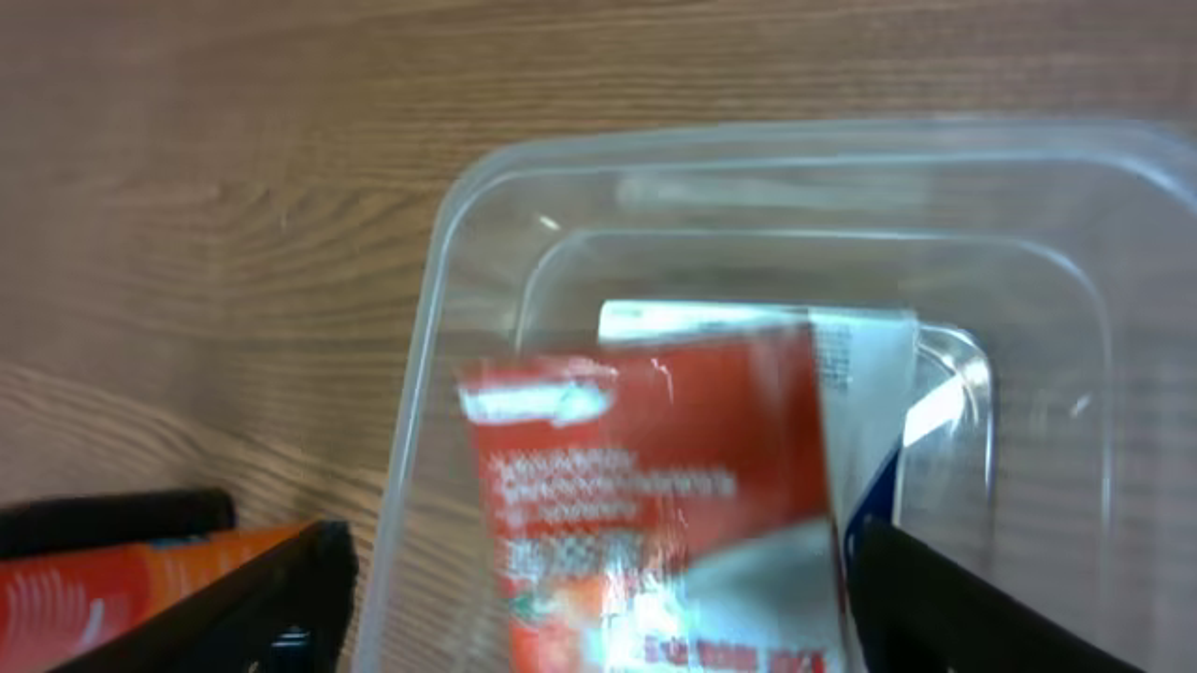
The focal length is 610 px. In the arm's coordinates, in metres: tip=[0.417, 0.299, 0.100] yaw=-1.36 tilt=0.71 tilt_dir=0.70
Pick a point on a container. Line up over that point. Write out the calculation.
Container: pixel (999, 225)
Going straight down, the gripper lands at: (653, 530)
Offset right in the image ≈ 0.084 m
Offset up in the image ≈ 0.081 m
Image right, in the arm's axes = (cos(yaw), sin(yaw)) = (cos(-1.36), sin(-1.36)) = (0.209, -0.978)
Image up, in the arm's axes = (-sin(yaw), cos(yaw)) = (0.978, 0.209)
Move = offset right × image right + offset up × image up = 0.084 × (0.209, -0.978) + 0.081 × (0.978, 0.209) = (0.097, -0.065) m
Target = tip + move = (0.417, 0.299) + (0.097, -0.065) = (0.514, 0.234) m
Length of the move = √(0.097² + (-0.065)²) = 0.117 m
Lined up already (within 0.02 m)? 0.117 ≥ 0.02, so no
